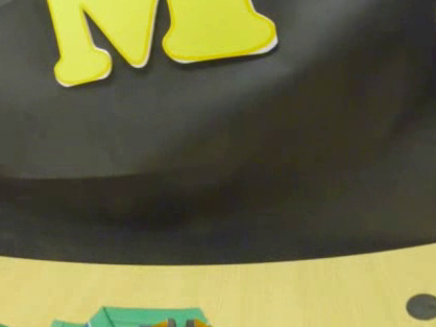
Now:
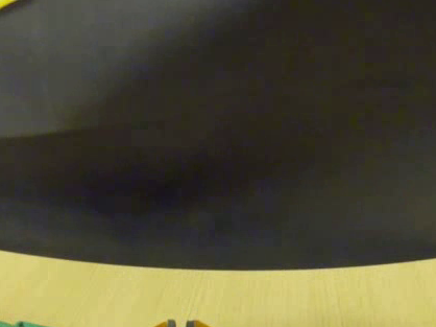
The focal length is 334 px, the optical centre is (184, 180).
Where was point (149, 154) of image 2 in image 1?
[189, 188]
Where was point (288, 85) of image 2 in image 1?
[276, 148]
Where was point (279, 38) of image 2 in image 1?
[271, 121]
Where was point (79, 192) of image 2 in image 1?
[135, 215]
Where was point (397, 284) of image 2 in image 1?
[353, 267]
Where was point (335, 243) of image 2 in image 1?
[310, 243]
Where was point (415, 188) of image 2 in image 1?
[359, 205]
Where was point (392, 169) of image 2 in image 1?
[342, 194]
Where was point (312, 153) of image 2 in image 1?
[291, 186]
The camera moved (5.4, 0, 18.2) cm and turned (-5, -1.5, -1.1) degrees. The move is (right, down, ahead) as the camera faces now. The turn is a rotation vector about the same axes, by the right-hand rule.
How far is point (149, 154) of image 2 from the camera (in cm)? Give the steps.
Match in image 1: (189, 188)
Lens distortion: small
Corrected for the turn = (189, 188) rotated by (5, 1.5, 1.1) degrees = (198, 159)
Parallax in x = 198 - 149 = 49 px
Pixels from centre = 198 - 184 = 14 px
Depth = (focal length * move right - pixels from centre * move ahead) / parallax = (334 * 5.4 - 14 * 18.2) / 49 = (1803.6 - 254.8) / 49 = 1548.8 / 49 = 31.6 cm
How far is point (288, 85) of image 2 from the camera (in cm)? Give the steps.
Match in image 1: (276, 148)
Lens distortion: too large to triangulate
Depth ~ 23.9 cm
